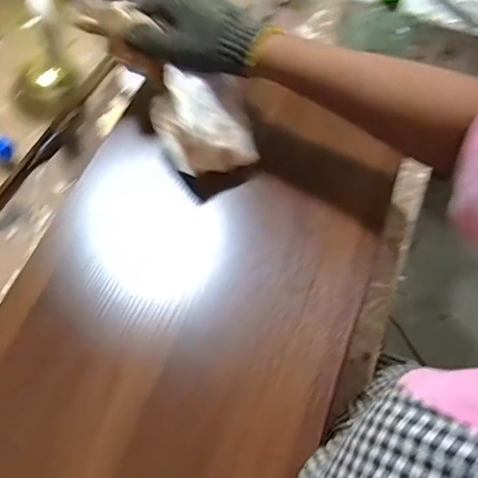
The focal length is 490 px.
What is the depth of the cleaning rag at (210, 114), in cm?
51.5
